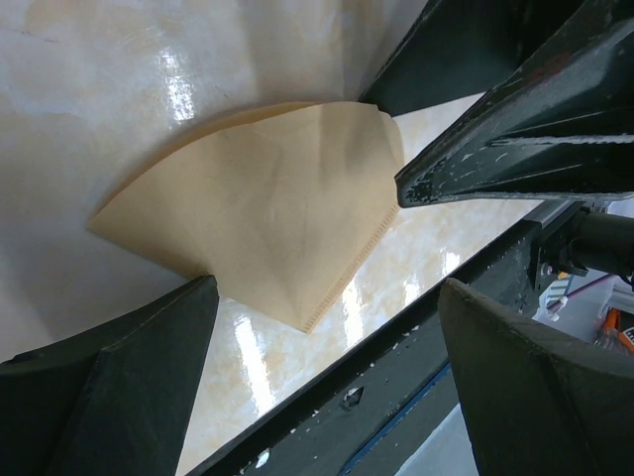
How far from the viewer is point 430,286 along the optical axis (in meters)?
0.271

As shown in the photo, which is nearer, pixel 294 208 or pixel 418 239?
pixel 294 208

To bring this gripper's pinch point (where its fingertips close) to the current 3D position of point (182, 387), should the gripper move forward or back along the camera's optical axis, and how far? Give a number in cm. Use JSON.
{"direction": "back", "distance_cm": 3.2}

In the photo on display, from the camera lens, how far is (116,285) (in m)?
0.129

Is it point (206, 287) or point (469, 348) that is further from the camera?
point (206, 287)

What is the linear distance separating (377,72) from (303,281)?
98 millimetres

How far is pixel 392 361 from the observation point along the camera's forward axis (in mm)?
259

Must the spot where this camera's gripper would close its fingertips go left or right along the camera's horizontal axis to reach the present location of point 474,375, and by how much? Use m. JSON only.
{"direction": "right", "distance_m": 0.043}

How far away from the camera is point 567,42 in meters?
0.102

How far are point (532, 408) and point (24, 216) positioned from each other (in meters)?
0.138

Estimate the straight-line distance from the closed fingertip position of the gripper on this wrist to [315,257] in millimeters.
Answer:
29

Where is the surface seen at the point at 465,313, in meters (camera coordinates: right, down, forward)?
(0.044, 0.023, 0.120)

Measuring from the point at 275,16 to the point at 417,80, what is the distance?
67 mm

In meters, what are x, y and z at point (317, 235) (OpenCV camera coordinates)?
(-0.002, -0.001, 0.171)

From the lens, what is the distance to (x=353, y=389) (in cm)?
23.6

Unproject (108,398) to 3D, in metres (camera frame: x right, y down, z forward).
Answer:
(-0.044, 0.033, 0.078)

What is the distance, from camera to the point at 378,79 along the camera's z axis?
0.167 m

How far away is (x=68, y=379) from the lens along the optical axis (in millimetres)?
66

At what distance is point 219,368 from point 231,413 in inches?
1.07

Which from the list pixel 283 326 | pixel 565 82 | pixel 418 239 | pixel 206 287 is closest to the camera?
pixel 565 82

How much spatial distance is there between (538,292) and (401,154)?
298 mm

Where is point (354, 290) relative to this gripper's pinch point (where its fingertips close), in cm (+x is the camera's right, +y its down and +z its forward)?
(1.7, 0.9, 6.6)

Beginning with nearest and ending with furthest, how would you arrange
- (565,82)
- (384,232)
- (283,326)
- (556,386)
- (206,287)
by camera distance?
1. (556,386)
2. (565,82)
3. (206,287)
4. (283,326)
5. (384,232)

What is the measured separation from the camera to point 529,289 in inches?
15.48

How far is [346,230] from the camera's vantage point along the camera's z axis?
0.182 metres

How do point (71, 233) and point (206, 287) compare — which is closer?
point (71, 233)

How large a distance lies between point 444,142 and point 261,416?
0.505ft
